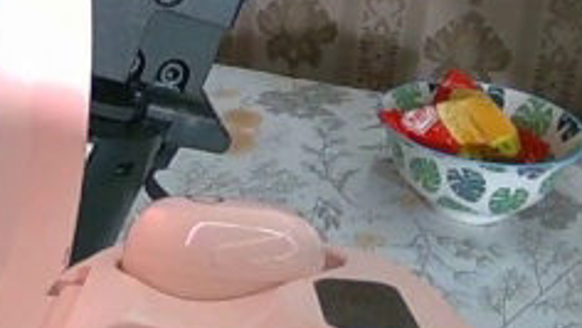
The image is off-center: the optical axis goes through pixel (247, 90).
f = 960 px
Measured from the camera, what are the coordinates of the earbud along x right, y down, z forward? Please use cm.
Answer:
[-0.4, 1.5, 8.9]
